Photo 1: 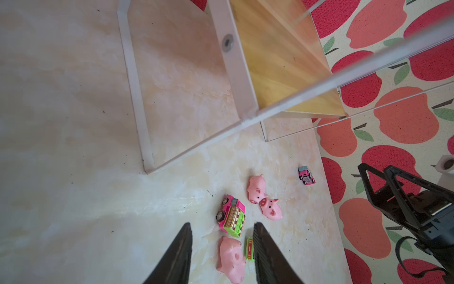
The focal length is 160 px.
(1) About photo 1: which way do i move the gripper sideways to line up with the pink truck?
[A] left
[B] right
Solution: B
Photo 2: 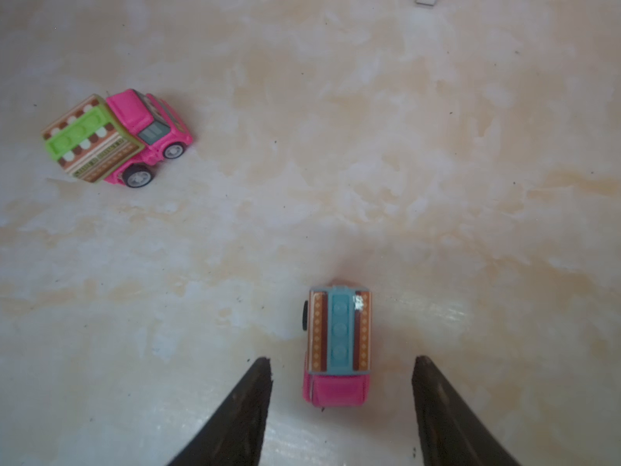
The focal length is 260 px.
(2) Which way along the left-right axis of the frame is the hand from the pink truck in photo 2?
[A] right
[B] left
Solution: A
